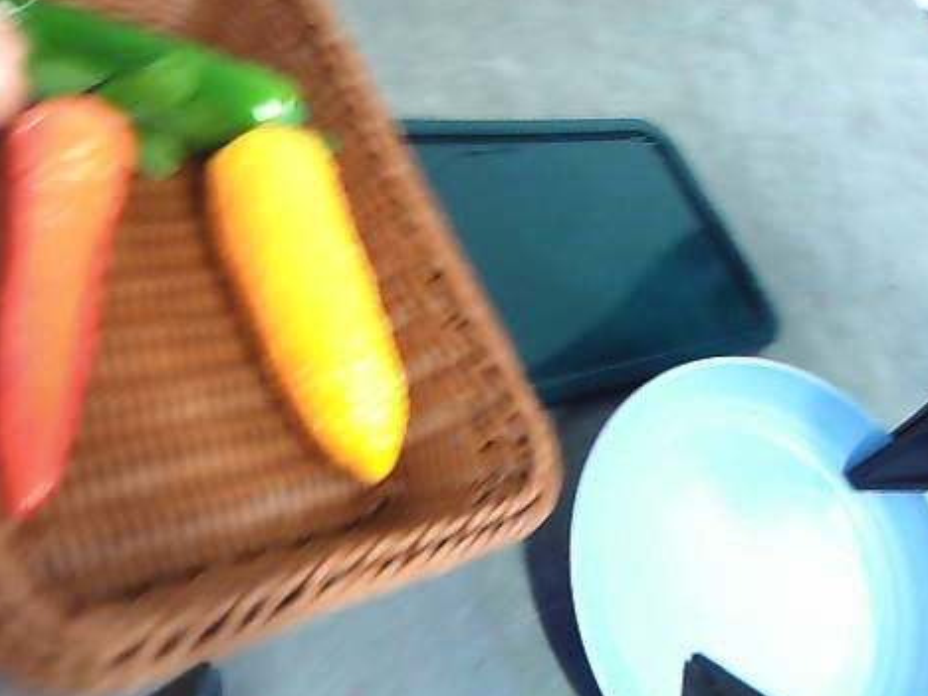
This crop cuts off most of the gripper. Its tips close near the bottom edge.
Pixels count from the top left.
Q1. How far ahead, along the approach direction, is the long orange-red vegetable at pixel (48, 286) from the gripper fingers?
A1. 18.2cm.

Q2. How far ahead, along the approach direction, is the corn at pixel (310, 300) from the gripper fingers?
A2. 21.5cm.

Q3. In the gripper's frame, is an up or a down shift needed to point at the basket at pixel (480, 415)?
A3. Down.

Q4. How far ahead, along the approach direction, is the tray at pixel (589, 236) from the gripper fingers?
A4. 40.4cm.

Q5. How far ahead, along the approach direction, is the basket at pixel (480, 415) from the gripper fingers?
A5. 21.3cm.

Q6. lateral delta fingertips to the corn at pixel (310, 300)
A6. Left 5.2cm.

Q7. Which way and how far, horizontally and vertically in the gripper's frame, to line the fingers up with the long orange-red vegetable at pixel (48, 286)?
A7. Left 12.9cm, then up 2.5cm.

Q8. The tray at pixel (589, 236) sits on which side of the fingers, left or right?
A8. Right.

